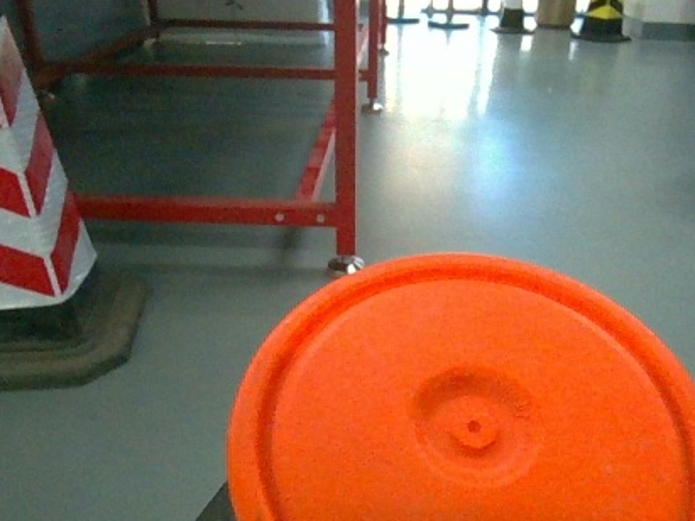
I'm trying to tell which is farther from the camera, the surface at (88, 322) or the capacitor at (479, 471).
surface at (88, 322)
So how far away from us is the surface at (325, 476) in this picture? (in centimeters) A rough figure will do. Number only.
6
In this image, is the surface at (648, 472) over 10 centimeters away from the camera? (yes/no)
no
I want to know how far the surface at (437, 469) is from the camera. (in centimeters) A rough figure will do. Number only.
6
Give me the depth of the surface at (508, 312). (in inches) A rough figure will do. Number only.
3
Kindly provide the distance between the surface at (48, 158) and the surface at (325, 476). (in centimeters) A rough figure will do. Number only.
119
